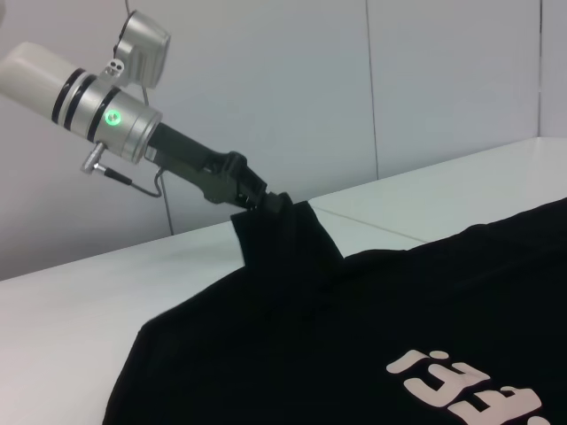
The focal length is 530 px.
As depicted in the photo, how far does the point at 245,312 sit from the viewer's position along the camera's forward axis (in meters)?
0.480

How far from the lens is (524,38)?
41.69 inches

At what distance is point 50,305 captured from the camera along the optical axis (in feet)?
1.885

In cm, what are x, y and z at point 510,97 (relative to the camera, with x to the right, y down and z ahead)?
(44.3, -23.2, 108.2)

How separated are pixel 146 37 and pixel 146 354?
30.7 cm

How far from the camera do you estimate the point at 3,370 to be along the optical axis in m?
0.451

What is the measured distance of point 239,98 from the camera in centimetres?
82.6

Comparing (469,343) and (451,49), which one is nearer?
(469,343)

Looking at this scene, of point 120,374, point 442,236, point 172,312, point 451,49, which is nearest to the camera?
point 120,374

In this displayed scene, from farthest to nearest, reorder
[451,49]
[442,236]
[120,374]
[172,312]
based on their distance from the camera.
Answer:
[451,49]
[442,236]
[172,312]
[120,374]

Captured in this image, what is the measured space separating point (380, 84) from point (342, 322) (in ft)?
1.931

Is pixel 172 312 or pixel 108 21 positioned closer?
pixel 172 312

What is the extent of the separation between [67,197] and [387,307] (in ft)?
1.607

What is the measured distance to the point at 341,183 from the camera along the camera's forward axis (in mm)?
949

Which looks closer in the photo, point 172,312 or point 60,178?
point 172,312

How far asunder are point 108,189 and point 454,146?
2.136ft

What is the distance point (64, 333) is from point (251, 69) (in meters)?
0.484

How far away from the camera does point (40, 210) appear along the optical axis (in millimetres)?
733

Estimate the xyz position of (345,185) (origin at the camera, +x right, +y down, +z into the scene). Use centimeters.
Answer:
(10.0, -5.0, 95.3)

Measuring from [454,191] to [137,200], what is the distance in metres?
0.476

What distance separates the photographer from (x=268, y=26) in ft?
2.689

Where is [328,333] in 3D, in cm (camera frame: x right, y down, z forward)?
(3.2, 9.8, 43.8)

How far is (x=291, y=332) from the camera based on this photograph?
444mm
